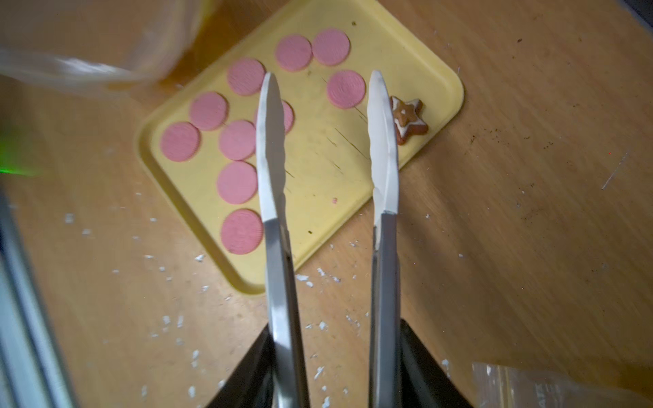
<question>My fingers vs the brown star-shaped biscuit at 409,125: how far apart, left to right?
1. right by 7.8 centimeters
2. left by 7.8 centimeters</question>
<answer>1</answer>
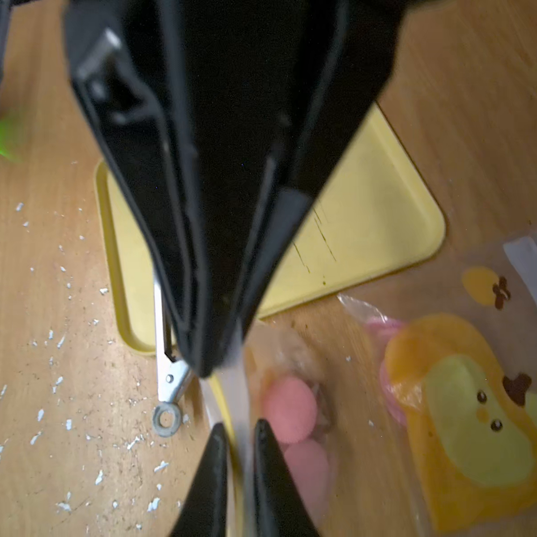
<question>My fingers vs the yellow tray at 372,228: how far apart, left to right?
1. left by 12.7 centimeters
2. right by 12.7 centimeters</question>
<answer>2</answer>
